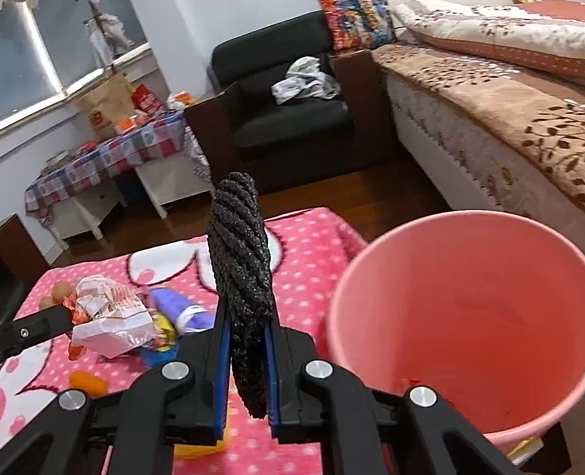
1. Please compare the spot at column 151, row 274 and the spot at column 421, row 232 and say which is nearer to the camera.
The spot at column 421, row 232 is in front.
2. How much distance lies between the spot at column 24, row 276 and the spot at column 304, row 65, point to point (mm)?
About 1617 millimetres.
3. How far does the spot at column 151, row 274 sit from the spot at column 421, row 232 (mm)?
approx 344 millimetres
4. what's the real distance the spot at column 415, row 376 to the spot at column 378, row 87
Report lengths in mm.
Somewhere around 1273 millimetres.
5. Which sits in front relative to the camera, the spot at column 304, row 65 or the spot at column 378, row 87?
The closer one is the spot at column 378, row 87.
